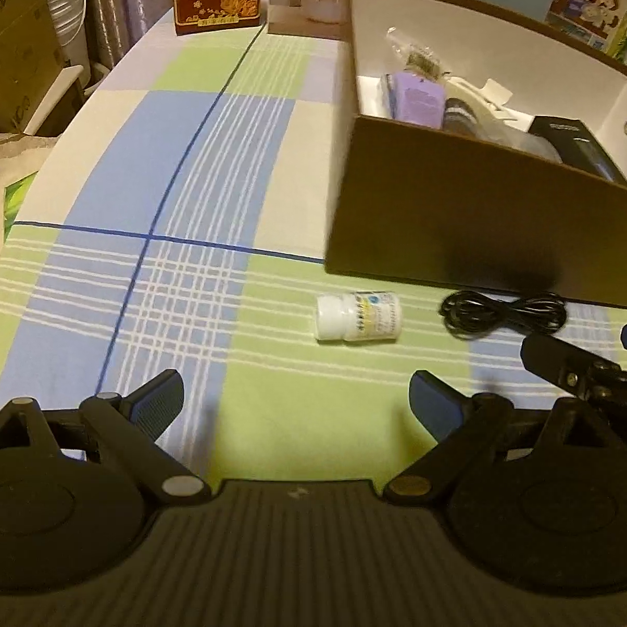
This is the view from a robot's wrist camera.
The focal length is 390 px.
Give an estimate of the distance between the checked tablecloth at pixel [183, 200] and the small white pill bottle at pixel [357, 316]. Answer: About 149 mm apart.
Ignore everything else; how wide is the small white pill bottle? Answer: roughly 28 mm
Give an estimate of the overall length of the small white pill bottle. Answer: close to 48 mm
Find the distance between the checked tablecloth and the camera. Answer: 265 mm, roughly.
